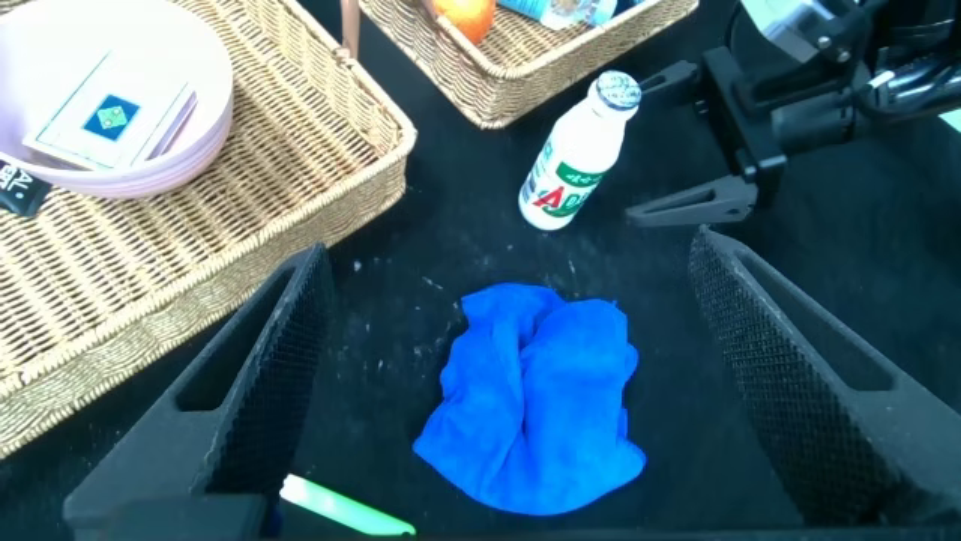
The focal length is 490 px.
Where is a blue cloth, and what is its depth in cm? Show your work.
Pixel: (521, 441)
Opposite edges: (516, 511), (564, 301)
Apparent size = sqrt((564 - 516)^2 + (511 - 301)^2) = 215 px
Physical size: about 14.2 cm
Depth = focal length * physical size / apparent size = 490 * 14.2 / 215 = 32.4 cm
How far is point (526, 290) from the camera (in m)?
0.372
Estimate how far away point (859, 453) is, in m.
0.070
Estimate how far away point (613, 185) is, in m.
0.462
